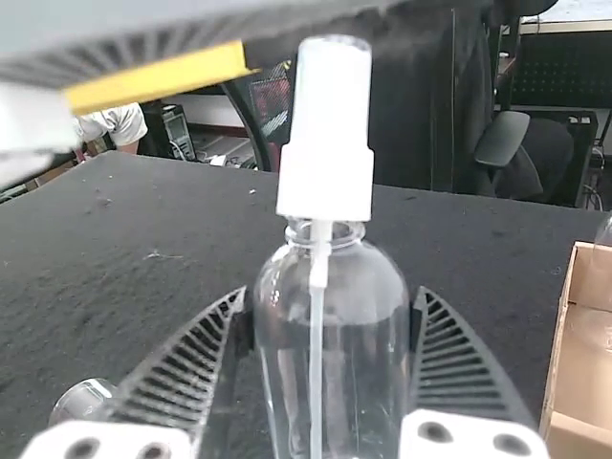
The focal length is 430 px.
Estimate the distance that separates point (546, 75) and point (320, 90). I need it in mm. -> 1610mm.
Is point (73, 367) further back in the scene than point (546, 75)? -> No.
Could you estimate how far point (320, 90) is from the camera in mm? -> 110mm.
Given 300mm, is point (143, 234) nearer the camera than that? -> No.
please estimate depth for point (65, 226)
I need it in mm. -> 569mm.
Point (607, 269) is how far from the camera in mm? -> 308mm.
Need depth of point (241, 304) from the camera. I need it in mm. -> 126mm.
